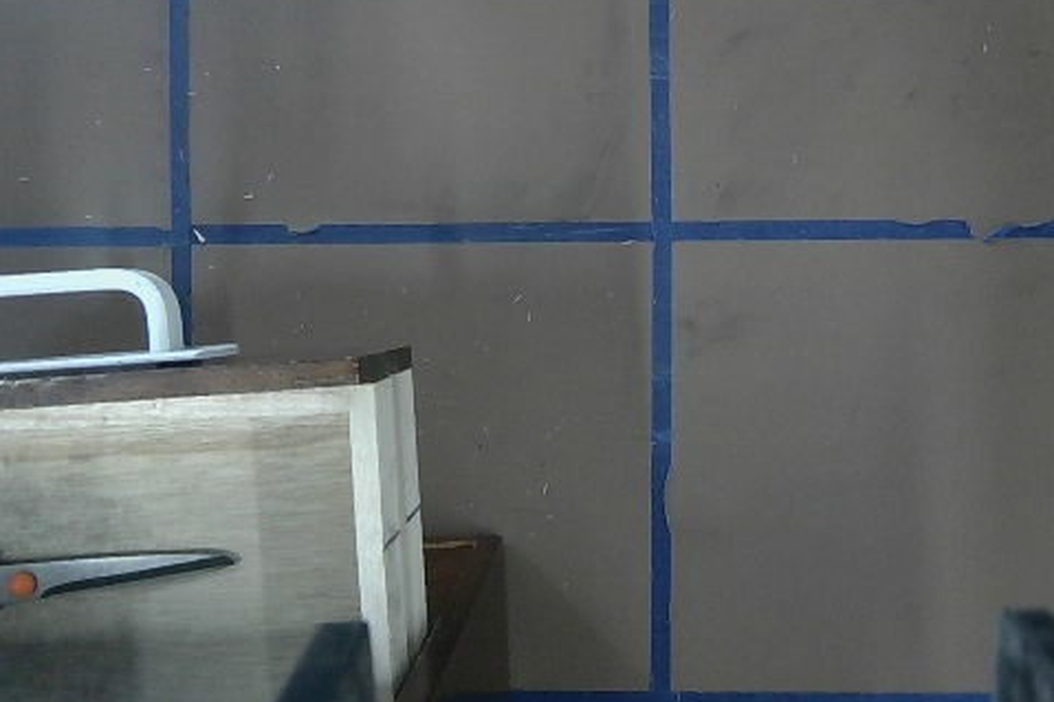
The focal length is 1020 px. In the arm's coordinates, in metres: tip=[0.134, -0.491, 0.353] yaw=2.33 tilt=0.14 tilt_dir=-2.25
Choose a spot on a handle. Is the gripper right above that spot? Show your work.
Handle: pixel (148, 289)
Going straight down, the gripper lands at: (646, 412)
Offset right in the image ≈ -0.248 m
Offset up in the image ≈ 0.067 m
Image right, in the arm's axes = (cos(yaw), sin(yaw)) = (cos(2.33), sin(2.33)) = (-0.688, 0.725)
Image up, in the arm's axes = (-sin(yaw), cos(yaw)) = (-0.725, -0.688)
Move = offset right * image right + offset up * image up = -0.248 * (-0.688, 0.725) + 0.067 * (-0.725, -0.688) = (0.122, -0.226) m
Target = tip + move = (0.134, -0.491) + (0.122, -0.226) = (0.256, -0.717) m
Distance to move = sqrt(0.122^2 + (-0.226)^2) = 0.257 m
Lined up (within 0.02 m)? 0.257 >= 0.02, so no
